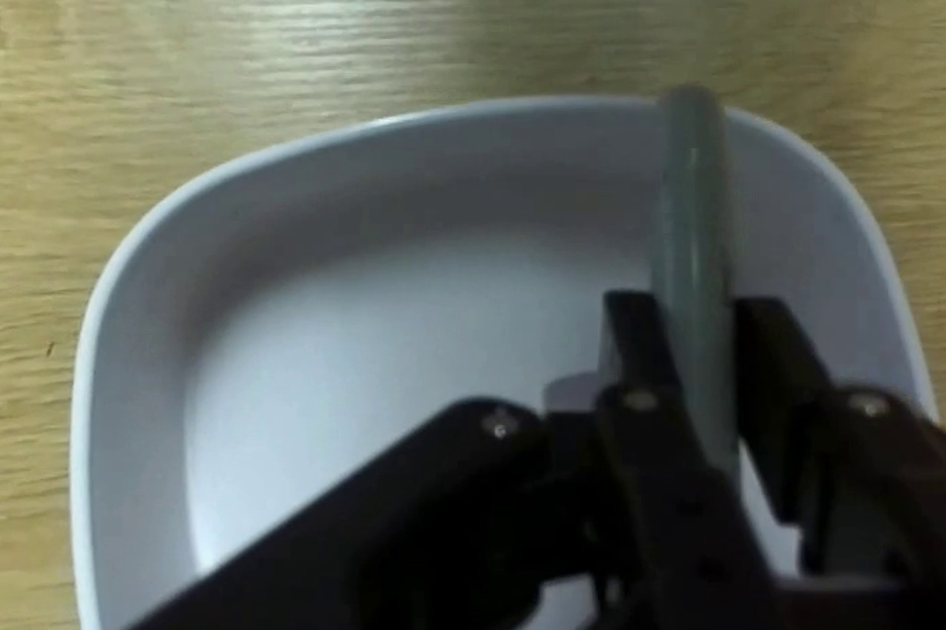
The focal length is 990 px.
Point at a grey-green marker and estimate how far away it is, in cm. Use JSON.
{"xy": [694, 213], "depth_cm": 16.8}
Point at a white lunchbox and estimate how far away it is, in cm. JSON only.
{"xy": [382, 360], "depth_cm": 26.0}
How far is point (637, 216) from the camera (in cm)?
26.0
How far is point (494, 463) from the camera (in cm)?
11.2
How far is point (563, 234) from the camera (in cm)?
26.3
